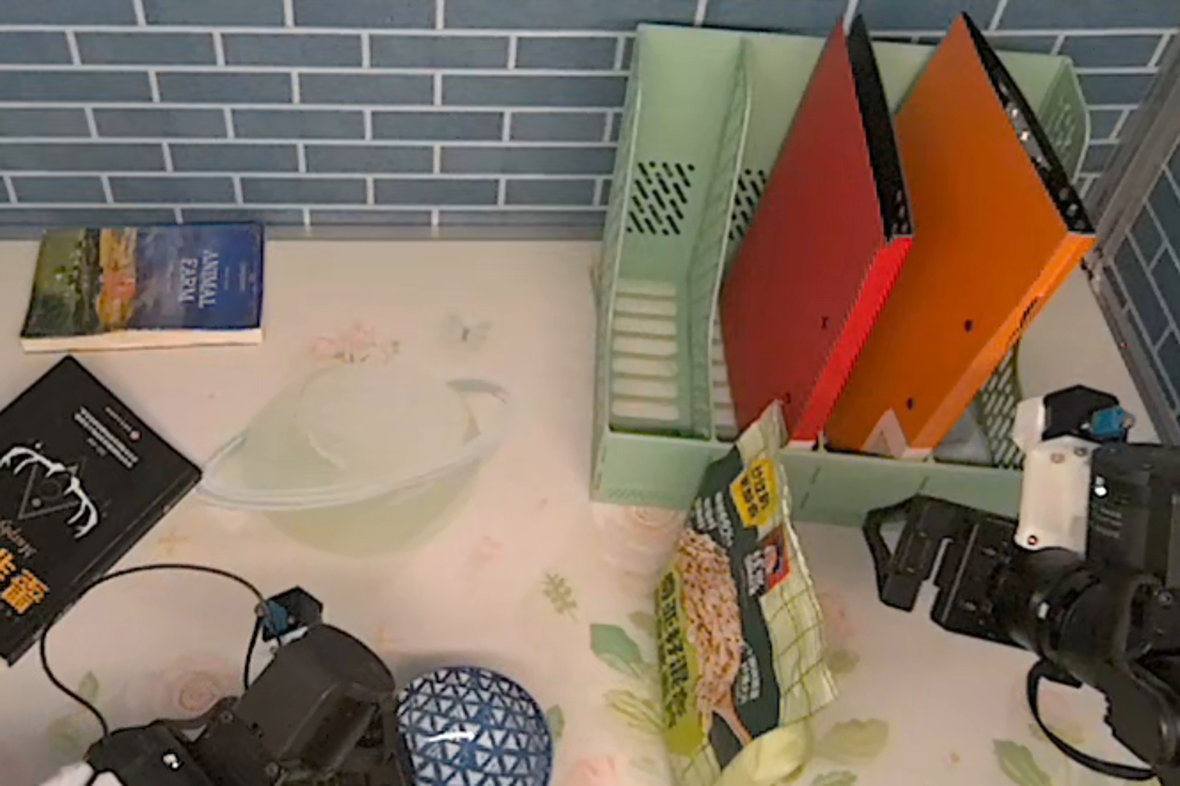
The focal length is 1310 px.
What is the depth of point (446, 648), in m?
0.952
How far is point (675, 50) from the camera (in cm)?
101.7
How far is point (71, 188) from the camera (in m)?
1.232
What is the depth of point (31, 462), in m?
1.019
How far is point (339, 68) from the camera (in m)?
1.123
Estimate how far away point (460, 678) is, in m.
0.852
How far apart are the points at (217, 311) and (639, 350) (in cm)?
37.4
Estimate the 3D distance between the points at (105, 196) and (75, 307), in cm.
13.2
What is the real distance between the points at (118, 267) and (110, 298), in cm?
3.8
